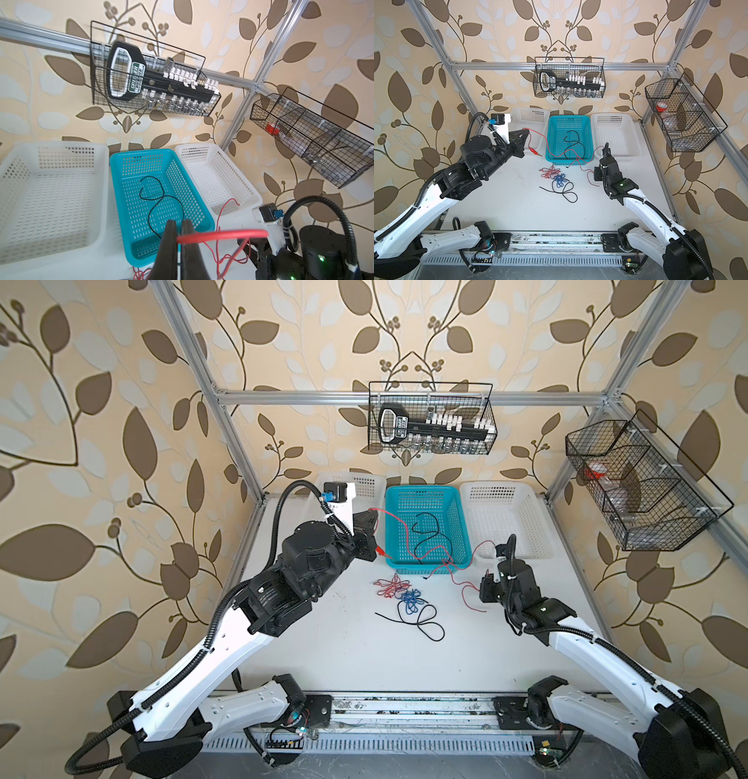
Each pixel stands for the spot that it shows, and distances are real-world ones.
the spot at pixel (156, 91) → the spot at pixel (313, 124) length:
58.2 cm.
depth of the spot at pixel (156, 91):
41.2 cm.
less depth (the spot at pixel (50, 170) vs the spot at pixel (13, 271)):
The spot at pixel (13, 271).
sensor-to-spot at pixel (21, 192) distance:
43.9 cm.
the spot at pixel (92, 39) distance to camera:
40.2 cm.
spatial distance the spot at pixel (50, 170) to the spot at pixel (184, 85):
54.0 cm.
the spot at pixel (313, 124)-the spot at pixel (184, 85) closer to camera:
The spot at pixel (184, 85).
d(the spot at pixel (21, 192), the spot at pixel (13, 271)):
25.1 cm.
